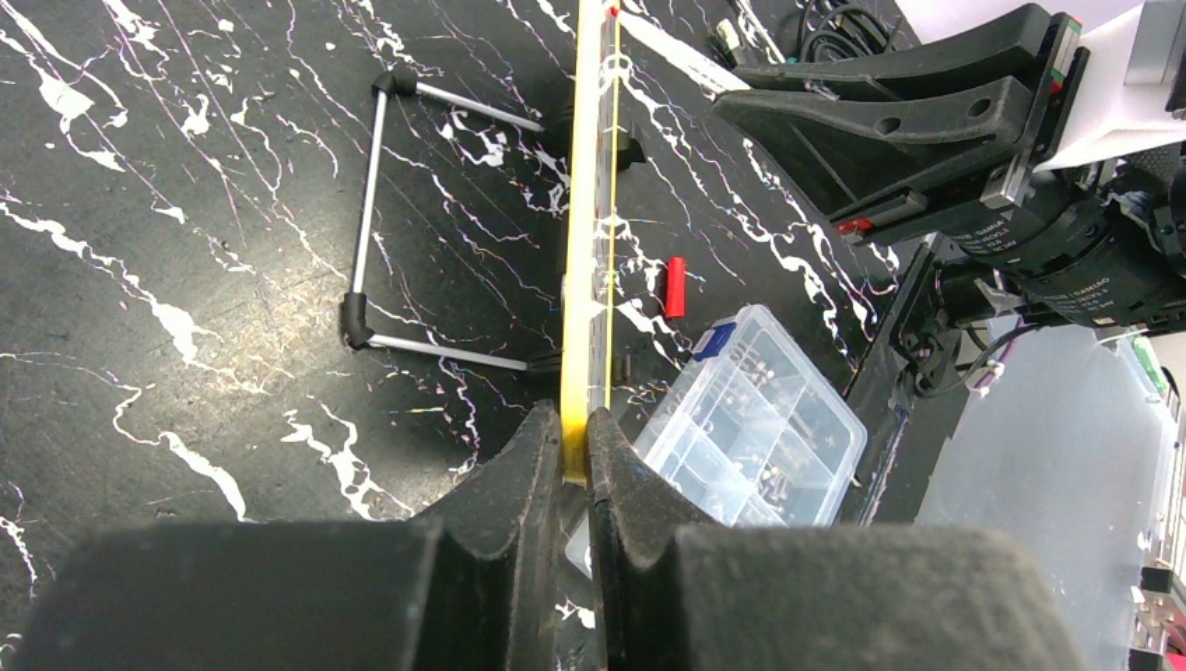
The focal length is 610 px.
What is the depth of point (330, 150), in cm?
31.2
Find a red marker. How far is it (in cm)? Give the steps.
Location: (673, 308)
Endpoints: (674, 257), (674, 318)
Size in pixels = 318 − 257 = 61 px
True size ≈ 4.1 cm
Depth = focal length × true size ÷ size in pixels = 610 × 4.1 ÷ 61 = 41.0 cm
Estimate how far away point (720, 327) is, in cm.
39.3
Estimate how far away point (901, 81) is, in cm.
24.3
